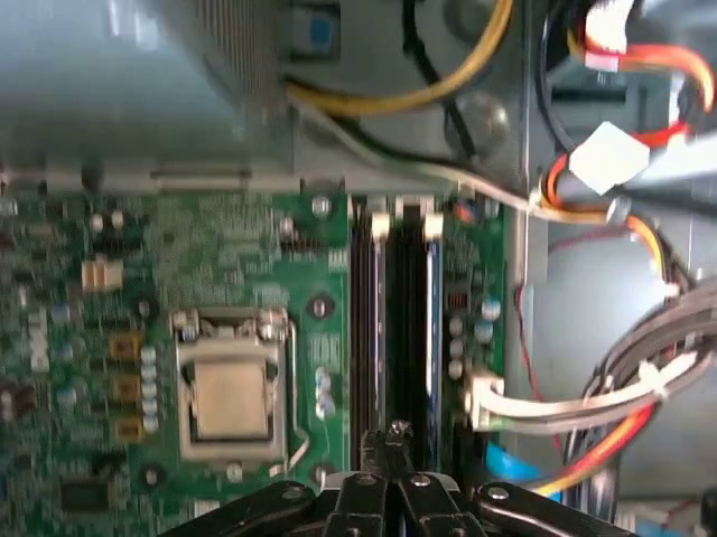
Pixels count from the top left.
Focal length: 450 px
Give the true size of the CPU socket at (230, 347) along its longest axis. Reply in plain English.

Approximately 2.6 inches.

I'm curious how wide the CPU socket at (230, 347) is. Reply in plain English.

1.8 inches or so.

